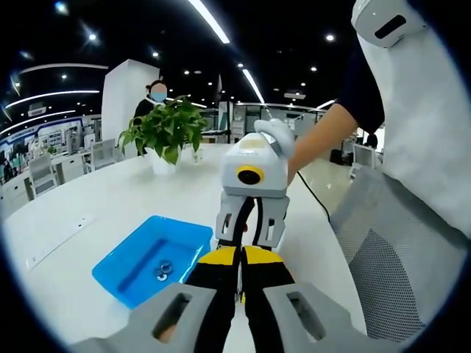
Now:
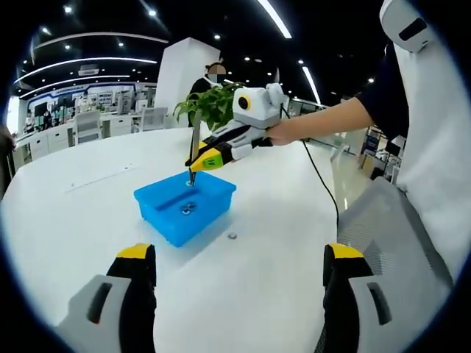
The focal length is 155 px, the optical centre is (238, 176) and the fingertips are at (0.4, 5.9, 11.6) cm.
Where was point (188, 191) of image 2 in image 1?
[154, 245]
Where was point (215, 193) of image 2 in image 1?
[189, 241]
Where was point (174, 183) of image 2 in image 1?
[137, 241]
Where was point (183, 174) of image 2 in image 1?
[144, 225]
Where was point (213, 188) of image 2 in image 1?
[184, 235]
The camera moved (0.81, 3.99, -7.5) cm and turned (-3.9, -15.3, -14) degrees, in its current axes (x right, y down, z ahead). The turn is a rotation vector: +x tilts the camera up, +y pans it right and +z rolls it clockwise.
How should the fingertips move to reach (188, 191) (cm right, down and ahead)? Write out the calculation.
Match in image 1: (154, 245)
Lens distortion: too large to triangulate
Estimated depth ≈ 34.9 cm
Right of the camera ≈ -11.8 cm
Down from the camera ≈ 3.5 cm
Offset = (right, down, depth) − fingertips = (-11.8, 3.5, 34.9) − (0.4, 5.9, 11.6) = (-12.2, -2.4, 23.3) cm
Is that point where the fingertips would close? no
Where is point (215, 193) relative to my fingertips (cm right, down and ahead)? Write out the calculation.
Match in image 1: (189, 241)
Lens distortion: too large to triangulate
Estimated depth ≈ 33.9 cm
Right of the camera = (x − centre x) × depth ÷ focal length = (215 − 238) × 33.9 ÷ 155 = -5.0 cm
Down from the camera = (y − centre y) × depth ÷ focal length = (193 − 176) × 33.9 ÷ 155 = 3.7 cm
Offset = (right, down, depth) − fingertips = (-5.0, 3.7, 33.9) − (0.4, 5.9, 11.6) = (-5.4, -2.2, 22.3) cm
Is that point where the fingertips would close? no
